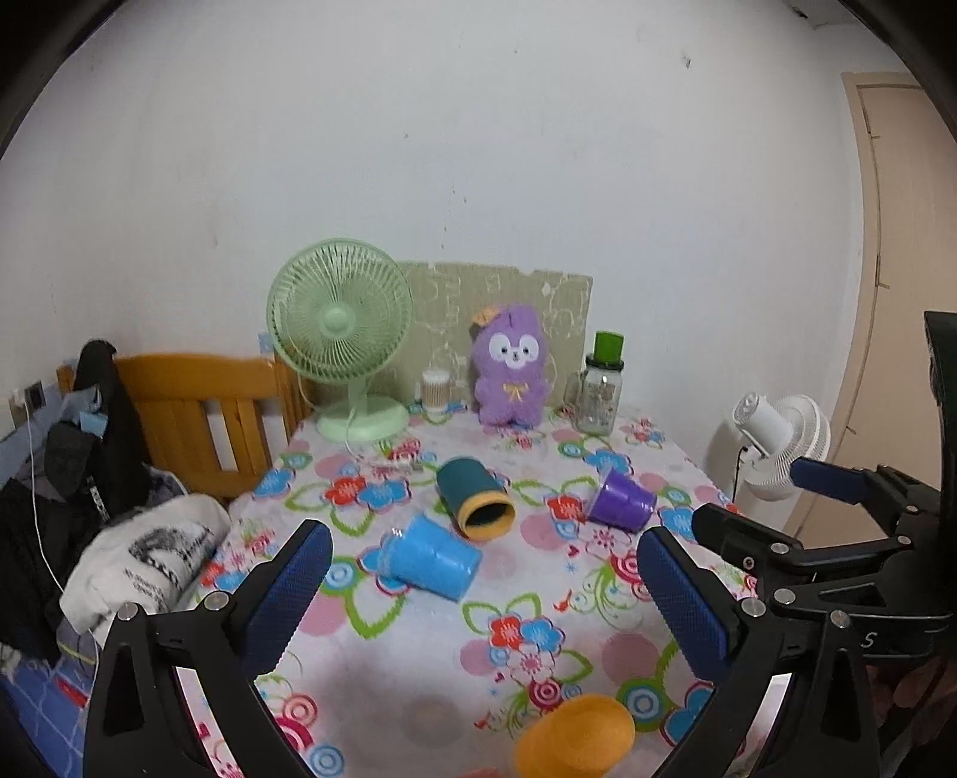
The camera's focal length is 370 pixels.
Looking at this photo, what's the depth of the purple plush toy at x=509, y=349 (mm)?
Approx. 664 millimeters.
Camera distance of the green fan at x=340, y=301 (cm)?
Approx. 46.5 centimeters.
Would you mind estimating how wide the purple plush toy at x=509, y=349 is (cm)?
Approx. 12.6 centimeters.
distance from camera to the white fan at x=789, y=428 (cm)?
Approx. 67.3 centimeters.
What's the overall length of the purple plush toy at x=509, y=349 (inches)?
Approx. 8.7 inches.
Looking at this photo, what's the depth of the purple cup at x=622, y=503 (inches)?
Approx. 16.2 inches.
